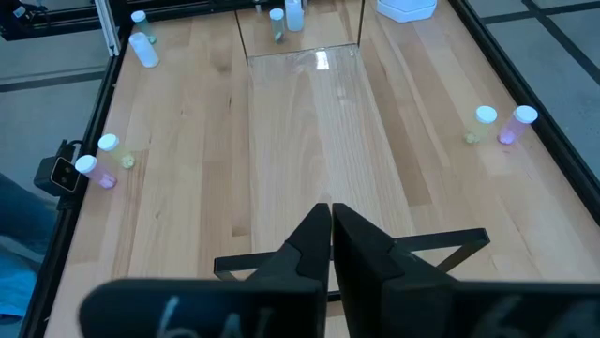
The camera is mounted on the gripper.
**With x increasing toward the image's left edge, which of the small whitish bottle at [109, 145] or the pink bottle at [523, 116] has the smaller x?**
The pink bottle.

**Would pushing the small whitish bottle at [109, 145] away from the pink bottle at [523, 116] send it rightward in this image?**
No.

